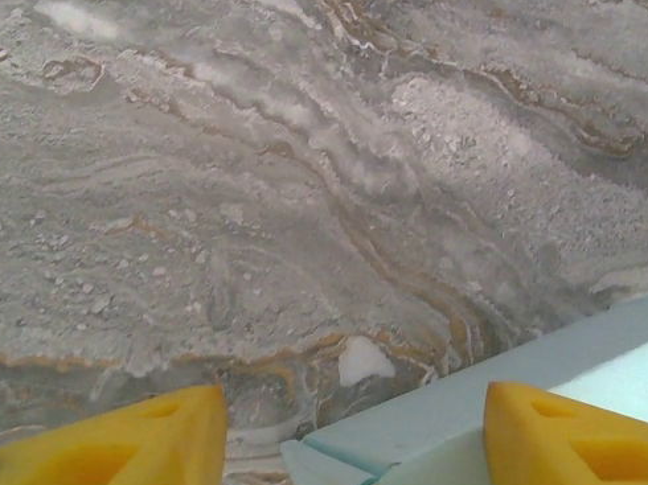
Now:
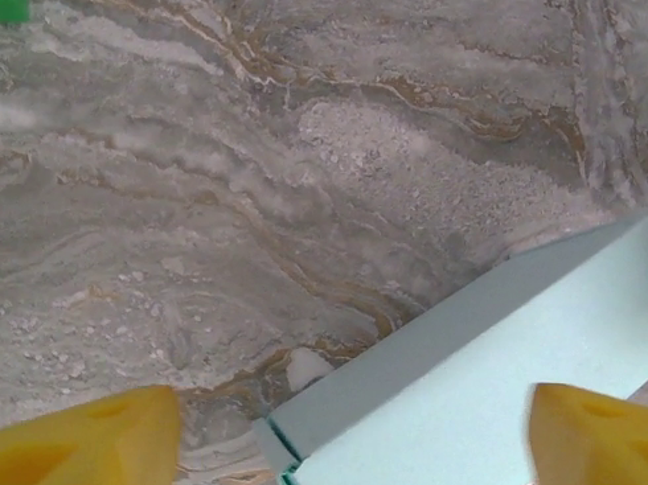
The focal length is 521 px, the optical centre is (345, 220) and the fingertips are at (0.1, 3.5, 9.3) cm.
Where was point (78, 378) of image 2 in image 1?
[98, 315]
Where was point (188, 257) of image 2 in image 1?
[250, 206]
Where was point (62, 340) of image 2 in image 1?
[91, 268]
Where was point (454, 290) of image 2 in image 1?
[543, 307]
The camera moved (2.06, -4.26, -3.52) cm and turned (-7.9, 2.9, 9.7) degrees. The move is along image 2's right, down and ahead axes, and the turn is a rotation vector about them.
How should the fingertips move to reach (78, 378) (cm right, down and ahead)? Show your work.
In image 1: (98, 315)
Lens distortion: small
With the camera's turn undone = (98, 315) rotated by (7.9, -2.9, -9.7) degrees = (84, 286)
Disparity in y = 286 - 378 = -92 px
Pixels from centre = 286 - 220 = 66 px
Depth = (focal length · move down - pixels from centre · move ahead) / disparity = (521 · (-4.26) - 66 · (-3.52)) / (-92) = (-2219.46 - (-232.32)) / (-92) = -1987.14 / (-92) = 21.6 cm
Right of the camera ≈ -11.2 cm
Down from the camera ≈ 6.7 cm
From the fingertips = (right, down, depth) - fingertips = (-11.2, 6.7, 21.6) - (0.1, 3.5, 9.3) = (-11.3, 3.2, 12.3) cm
Between the fingers? no
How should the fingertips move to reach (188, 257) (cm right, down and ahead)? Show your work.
In image 1: (250, 206)
Lens distortion: small
With the camera's turn undone = (250, 206) rotated by (7.9, -2.9, -9.7) degrees = (214, 152)
Disparity in y = 152 - 257 = -105 px
Pixels from centre = 152 - 220 = -68 px
Depth = (focal length · move down - pixels from centre · move ahead) / disparity = (521 · (-4.26) - (-68) · (-3.52)) / (-105) = (-2219.46 - 239.36) / (-105) = -2458.82 / (-105) = 23.4 cm
Right of the camera = (x - centre x) · depth / focal length = (188 - 345) · 23.4 / 521 = -7.1 cm
Down from the camera = (y - centre y) · depth / focal length = (257 - 220) · 23.4 / 521 = 1.7 cm
From the fingertips = (right, down, depth) - fingertips = (-7.1, 1.7, 23.4) - (0.1, 3.5, 9.3) = (-7.2, -1.8, 14.1) cm
Between the fingers? no
